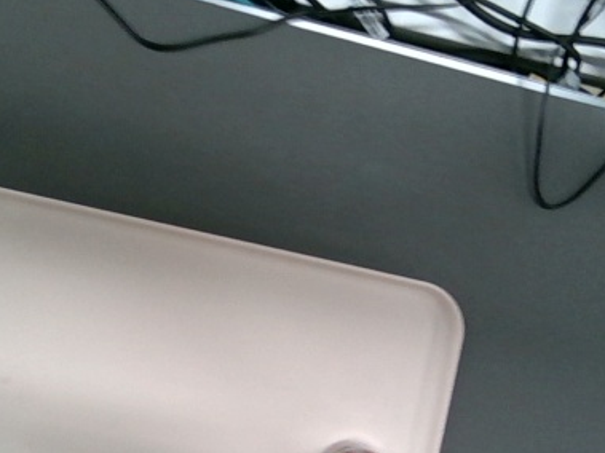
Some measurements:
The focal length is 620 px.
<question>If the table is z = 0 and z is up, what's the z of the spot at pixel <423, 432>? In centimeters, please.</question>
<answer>It's 0.0 cm up.</answer>
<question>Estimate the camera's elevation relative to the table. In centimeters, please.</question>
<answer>It's 44.1 cm up.</answer>
